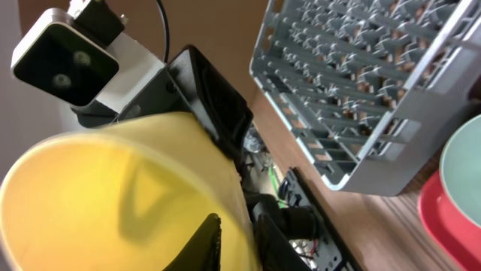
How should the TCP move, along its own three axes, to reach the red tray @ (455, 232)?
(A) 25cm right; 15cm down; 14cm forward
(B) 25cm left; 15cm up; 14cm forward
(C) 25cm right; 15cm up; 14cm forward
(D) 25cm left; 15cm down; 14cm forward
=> (A) 25cm right; 15cm down; 14cm forward
